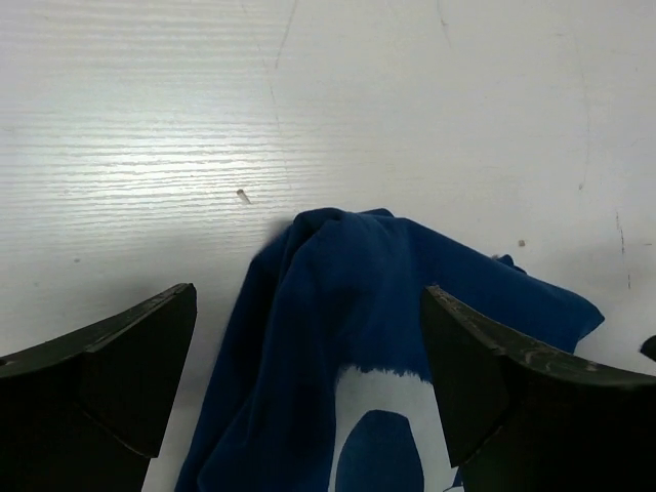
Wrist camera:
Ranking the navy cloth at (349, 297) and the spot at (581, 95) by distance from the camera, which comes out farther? the spot at (581, 95)
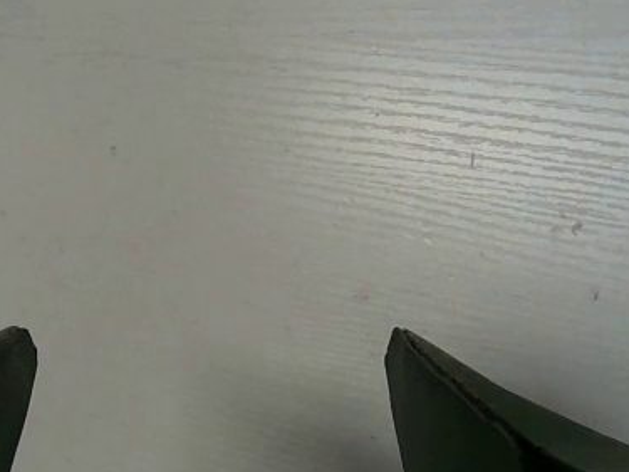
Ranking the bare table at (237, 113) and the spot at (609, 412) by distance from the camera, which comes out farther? the bare table at (237, 113)
